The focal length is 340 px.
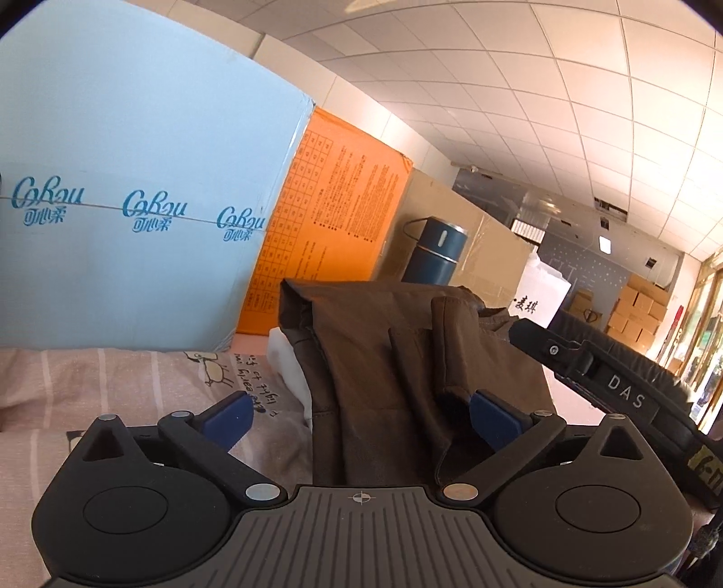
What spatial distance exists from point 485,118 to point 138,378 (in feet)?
14.10

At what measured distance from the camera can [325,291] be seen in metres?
0.26

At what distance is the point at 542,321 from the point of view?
2.803 ft

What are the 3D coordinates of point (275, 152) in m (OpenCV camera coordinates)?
(-0.079, -0.145, 0.278)

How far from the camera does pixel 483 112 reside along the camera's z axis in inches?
128.49

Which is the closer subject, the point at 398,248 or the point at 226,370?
the point at 226,370

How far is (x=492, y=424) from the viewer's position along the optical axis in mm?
115

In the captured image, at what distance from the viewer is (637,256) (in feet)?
14.24

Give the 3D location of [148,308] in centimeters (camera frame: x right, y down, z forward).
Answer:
(-17.5, -0.2, 23.7)

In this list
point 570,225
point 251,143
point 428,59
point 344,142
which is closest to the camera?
point 251,143

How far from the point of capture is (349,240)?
442mm

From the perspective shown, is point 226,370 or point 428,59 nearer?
point 226,370

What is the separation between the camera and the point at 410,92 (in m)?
3.55

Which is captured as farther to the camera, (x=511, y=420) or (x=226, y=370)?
(x=226, y=370)

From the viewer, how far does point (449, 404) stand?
0.21 m

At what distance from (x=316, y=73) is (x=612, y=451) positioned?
4.64 meters

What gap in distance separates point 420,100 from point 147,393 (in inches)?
177.99

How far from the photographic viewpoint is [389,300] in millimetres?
281

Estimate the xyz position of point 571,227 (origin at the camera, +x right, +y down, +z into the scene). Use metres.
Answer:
(3.817, -1.532, 5.204)

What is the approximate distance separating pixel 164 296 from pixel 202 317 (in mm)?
50

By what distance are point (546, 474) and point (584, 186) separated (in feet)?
16.60

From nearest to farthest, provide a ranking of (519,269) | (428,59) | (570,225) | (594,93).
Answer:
(519,269)
(594,93)
(428,59)
(570,225)

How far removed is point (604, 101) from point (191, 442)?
3149mm
